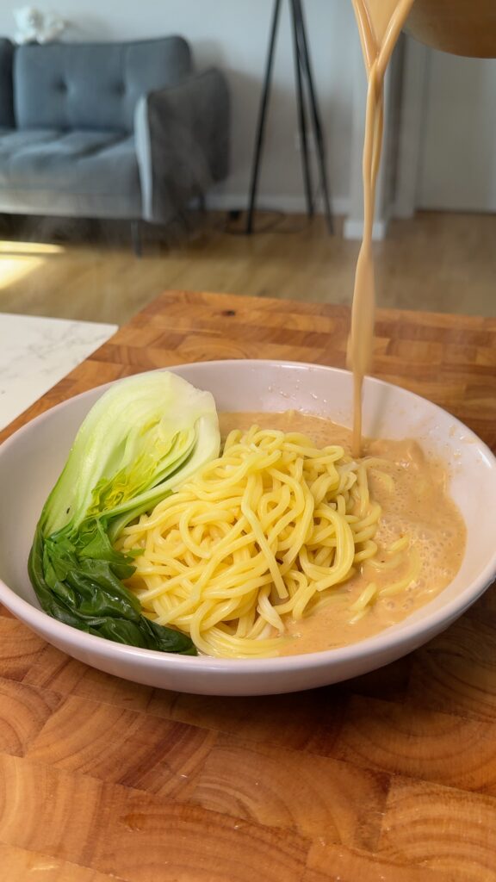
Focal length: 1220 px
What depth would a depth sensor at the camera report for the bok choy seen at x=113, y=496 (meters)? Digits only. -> 0.523
